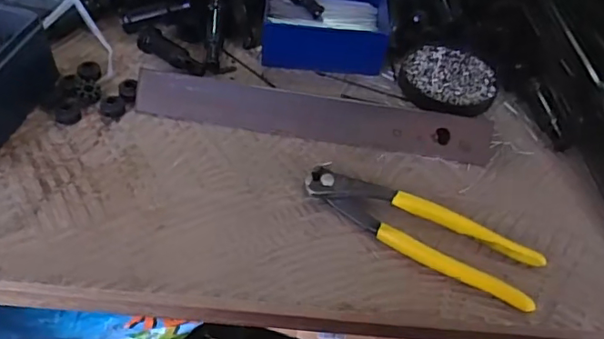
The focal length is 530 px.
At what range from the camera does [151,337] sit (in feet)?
2.431

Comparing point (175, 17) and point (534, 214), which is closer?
point (534, 214)

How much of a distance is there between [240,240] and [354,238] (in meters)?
0.079

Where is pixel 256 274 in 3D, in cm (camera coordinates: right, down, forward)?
(-3.0, 6.9, 34.7)

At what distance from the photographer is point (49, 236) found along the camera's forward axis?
351 millimetres

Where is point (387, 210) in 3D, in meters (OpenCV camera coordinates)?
(0.061, 0.029, 0.383)

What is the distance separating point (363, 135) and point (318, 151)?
0.125 feet

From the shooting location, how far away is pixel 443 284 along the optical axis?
0.358m

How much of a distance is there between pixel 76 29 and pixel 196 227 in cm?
25.0

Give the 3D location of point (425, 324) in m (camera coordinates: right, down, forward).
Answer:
(0.078, 0.098, 0.340)

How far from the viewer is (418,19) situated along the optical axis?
49.7 cm

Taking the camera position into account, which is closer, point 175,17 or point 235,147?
point 235,147

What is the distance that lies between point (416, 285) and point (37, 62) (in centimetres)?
33.9

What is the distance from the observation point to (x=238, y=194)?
0.386 m

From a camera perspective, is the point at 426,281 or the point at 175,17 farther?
the point at 175,17

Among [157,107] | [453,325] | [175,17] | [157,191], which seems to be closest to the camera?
[453,325]

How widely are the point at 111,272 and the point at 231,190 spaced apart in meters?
0.101

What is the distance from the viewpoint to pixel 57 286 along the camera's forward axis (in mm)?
331

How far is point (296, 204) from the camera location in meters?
0.386

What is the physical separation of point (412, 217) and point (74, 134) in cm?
26.9

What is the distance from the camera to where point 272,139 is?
0.426 meters

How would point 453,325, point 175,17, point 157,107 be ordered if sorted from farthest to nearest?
point 175,17 → point 157,107 → point 453,325

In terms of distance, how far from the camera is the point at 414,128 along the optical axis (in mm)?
422
